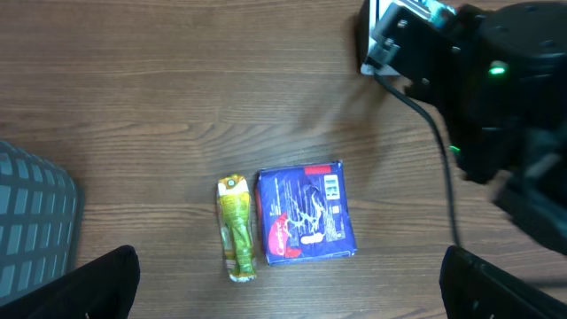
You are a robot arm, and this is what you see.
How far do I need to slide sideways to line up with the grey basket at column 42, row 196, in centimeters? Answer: Roughly 26.6 centimeters left for the grey basket at column 42, row 196.
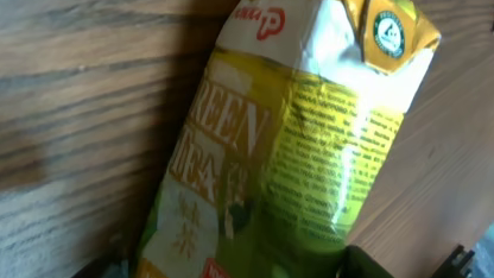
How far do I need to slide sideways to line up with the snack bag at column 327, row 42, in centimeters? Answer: Roughly 2.3 centimeters right for the snack bag at column 327, row 42.
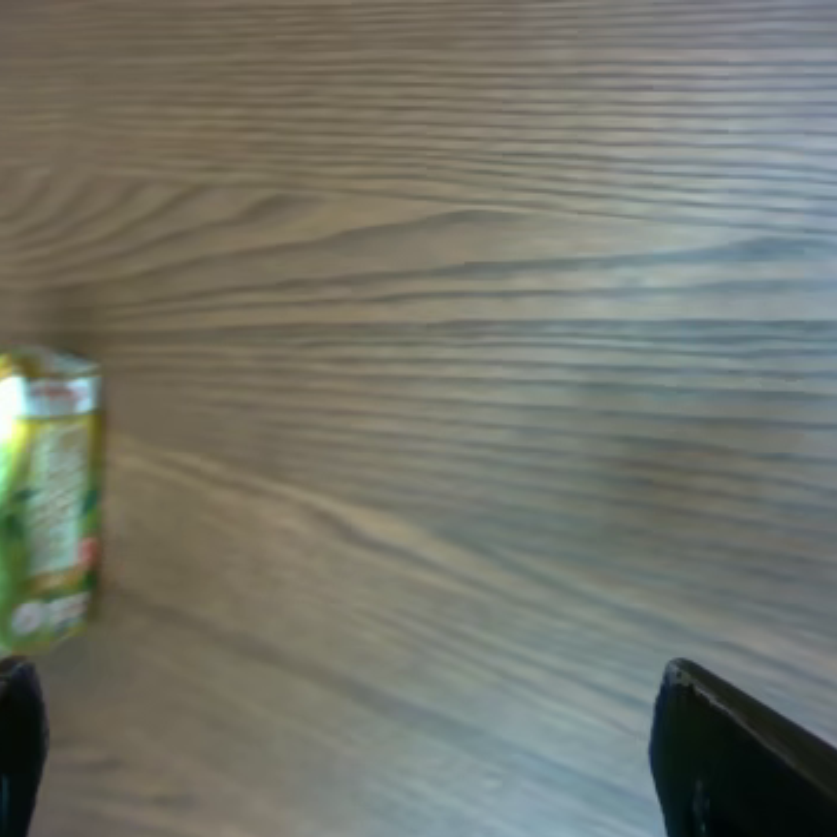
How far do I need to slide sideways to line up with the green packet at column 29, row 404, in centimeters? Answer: Roughly 13.8 centimeters left for the green packet at column 29, row 404.
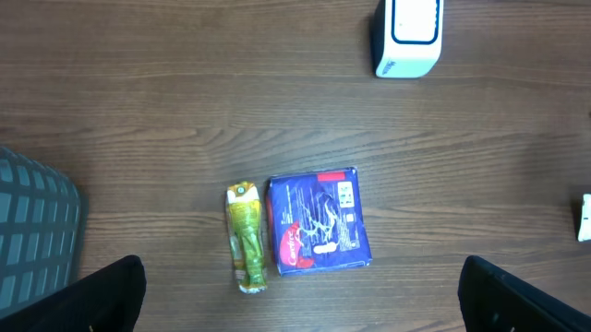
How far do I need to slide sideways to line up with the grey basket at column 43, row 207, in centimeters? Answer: Roughly 26.7 centimeters left for the grey basket at column 43, row 207.
